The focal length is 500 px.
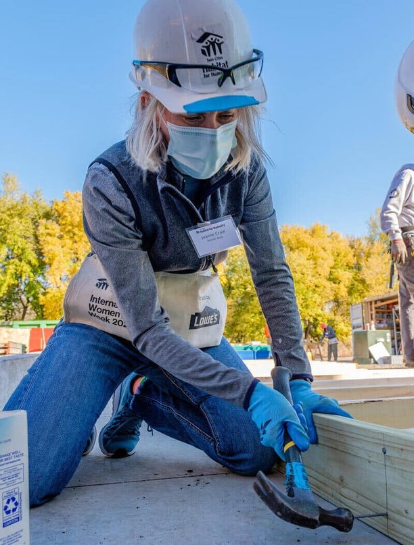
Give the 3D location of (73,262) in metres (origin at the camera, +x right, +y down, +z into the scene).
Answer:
(-6.08, -0.46, 22.64)

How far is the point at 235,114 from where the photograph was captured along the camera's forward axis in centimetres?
181

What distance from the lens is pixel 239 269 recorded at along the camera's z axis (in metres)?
25.1

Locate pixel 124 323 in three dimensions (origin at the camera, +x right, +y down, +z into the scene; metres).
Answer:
(-0.34, 0.21, 2.05)

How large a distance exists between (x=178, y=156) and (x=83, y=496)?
1235 mm

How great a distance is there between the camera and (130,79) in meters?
1.91

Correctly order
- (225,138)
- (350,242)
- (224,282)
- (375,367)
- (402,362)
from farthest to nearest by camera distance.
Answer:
(350,242) > (224,282) > (402,362) > (375,367) > (225,138)

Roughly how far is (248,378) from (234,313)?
23.0 metres

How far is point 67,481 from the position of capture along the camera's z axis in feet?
5.75

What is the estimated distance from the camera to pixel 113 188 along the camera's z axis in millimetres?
1837

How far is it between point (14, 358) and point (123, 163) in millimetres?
3419

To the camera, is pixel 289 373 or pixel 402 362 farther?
pixel 402 362

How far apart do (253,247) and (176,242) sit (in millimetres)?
359

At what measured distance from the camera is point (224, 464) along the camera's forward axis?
6.42 ft

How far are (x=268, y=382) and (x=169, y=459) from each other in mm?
707

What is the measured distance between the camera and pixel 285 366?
197cm

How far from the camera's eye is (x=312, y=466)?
5.59ft

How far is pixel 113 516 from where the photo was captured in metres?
1.46

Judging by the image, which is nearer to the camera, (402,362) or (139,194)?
(139,194)

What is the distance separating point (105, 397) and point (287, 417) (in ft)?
2.89

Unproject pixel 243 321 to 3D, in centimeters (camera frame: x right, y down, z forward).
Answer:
(180, 240, 2423)

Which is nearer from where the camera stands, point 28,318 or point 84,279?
point 84,279

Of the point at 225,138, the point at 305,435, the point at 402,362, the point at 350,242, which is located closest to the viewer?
the point at 305,435
